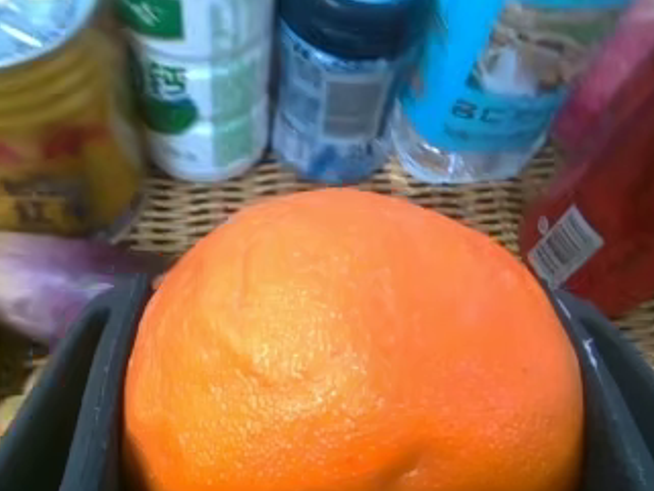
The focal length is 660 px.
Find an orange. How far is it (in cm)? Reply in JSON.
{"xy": [355, 388], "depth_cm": 8.2}
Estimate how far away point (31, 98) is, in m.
0.174
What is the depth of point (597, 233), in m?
0.214
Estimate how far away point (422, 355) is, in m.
0.086
